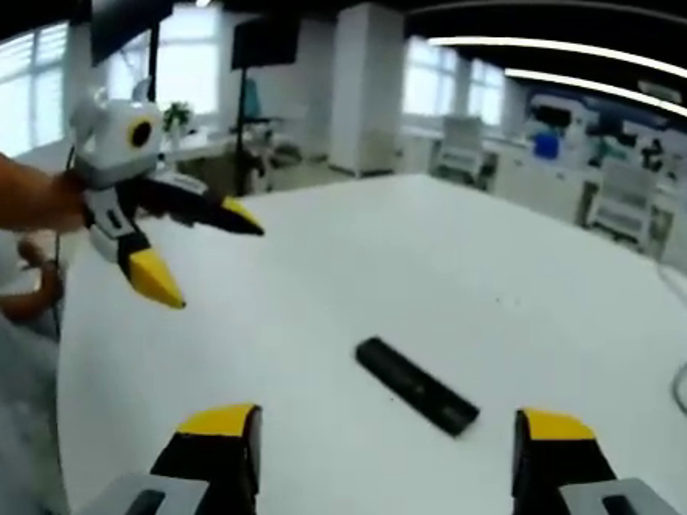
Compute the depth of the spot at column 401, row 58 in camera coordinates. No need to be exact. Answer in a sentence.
From where the picture was taken, the spot at column 401, row 58 is about 3950 mm away.
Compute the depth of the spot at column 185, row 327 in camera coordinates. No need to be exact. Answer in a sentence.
From where the picture was taken, the spot at column 185, row 327 is about 383 mm away.
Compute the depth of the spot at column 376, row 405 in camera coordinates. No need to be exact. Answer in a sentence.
From where the picture was taken, the spot at column 376, row 405 is about 297 mm away.
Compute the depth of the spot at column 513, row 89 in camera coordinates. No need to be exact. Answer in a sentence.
From where the picture was taken, the spot at column 513, row 89 is about 4126 mm away.
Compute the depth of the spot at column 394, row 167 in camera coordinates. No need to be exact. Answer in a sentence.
From where the picture was taken, the spot at column 394, row 167 is about 4253 mm away.
